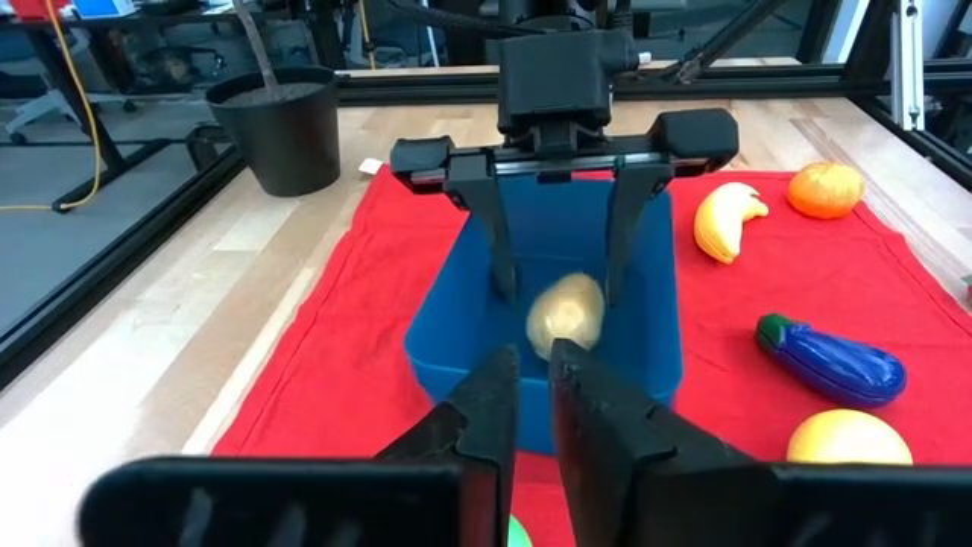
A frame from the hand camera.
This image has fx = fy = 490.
> In the approach direction, what's the distance between the fingertips and the tan toy potato at (x=565, y=316)? (in cm) No need to be exact.
15cm
> am I lined up on the tan toy potato at (x=565, y=316) to within 5cm
no
